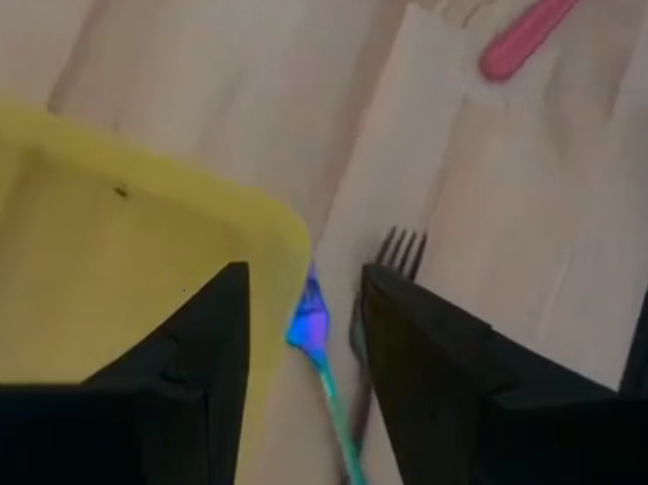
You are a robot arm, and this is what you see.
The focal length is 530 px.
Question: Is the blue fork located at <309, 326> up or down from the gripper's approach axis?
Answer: Shift down.

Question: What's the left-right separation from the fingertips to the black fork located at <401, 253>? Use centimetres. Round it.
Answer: My estimate is 6 centimetres right.

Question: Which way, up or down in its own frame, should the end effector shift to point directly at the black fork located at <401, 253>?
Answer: Shift down.

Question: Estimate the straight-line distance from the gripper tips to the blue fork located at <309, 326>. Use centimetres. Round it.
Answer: It's 15 centimetres.

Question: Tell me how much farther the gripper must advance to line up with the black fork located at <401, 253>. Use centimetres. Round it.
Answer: Roughly 15 centimetres.

